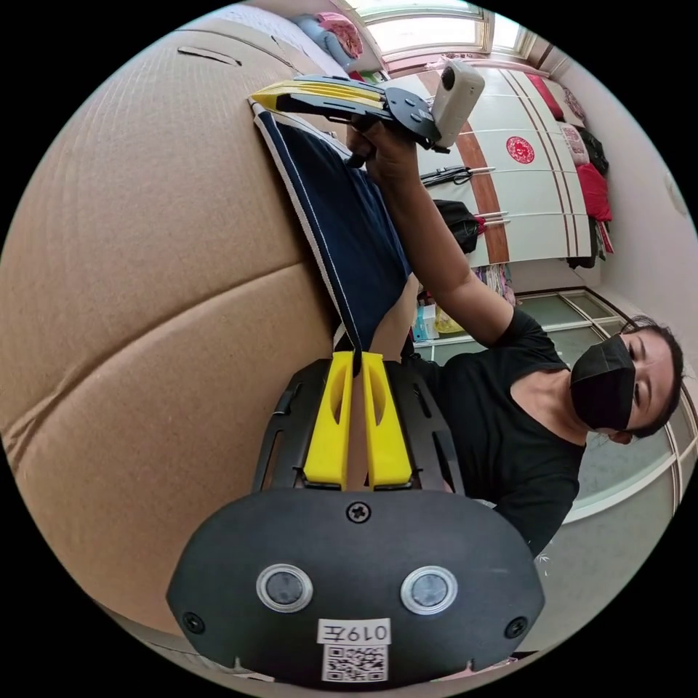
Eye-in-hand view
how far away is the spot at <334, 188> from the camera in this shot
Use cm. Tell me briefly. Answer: The z-distance from the camera to the spot at <334, 188> is 22.1 cm.
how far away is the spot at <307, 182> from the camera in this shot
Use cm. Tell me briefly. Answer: The z-distance from the camera to the spot at <307, 182> is 18.3 cm.
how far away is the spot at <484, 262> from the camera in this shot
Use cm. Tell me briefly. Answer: The z-distance from the camera to the spot at <484, 262> is 203.4 cm.
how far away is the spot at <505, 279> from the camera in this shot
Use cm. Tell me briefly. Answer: The z-distance from the camera to the spot at <505, 279> is 217.3 cm.
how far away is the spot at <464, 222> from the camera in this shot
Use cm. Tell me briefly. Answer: The z-distance from the camera to the spot at <464, 222> is 178.5 cm.
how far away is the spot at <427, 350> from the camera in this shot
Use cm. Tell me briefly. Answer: The z-distance from the camera to the spot at <427, 350> is 250.4 cm.
